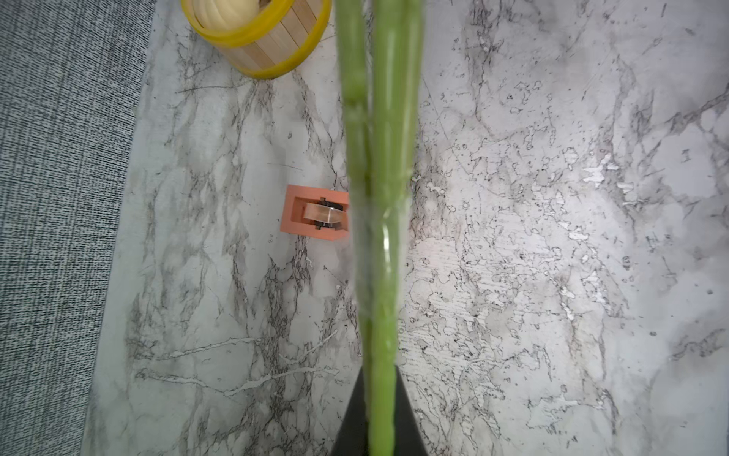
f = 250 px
Operator: What's the range from the camera to pixel <500, 28> (cm)? Just the number.
Robot: 25.7
Operator: Straight-line distance, the tape roll at <324, 212> to pixel <495, 334> (cm)? Just the number.
Robot: 18.6
Operator: Quick one: pixel <191, 336> or the tape roll at <324, 212>, which is farther out from the camera?
Robot: pixel <191, 336>
Operator: Checking: how far is pixel <597, 426> from pixel <191, 336> (cm)? Just the number.
Robot: 42.3
Operator: Compute the depth of pixel <597, 426> in camera coordinates. Use cm. Just the number.
Robot: 21.0
Operator: Can you tell how far pixel <603, 56> is from the camera (cm)? Just the number.
Robot: 23.3
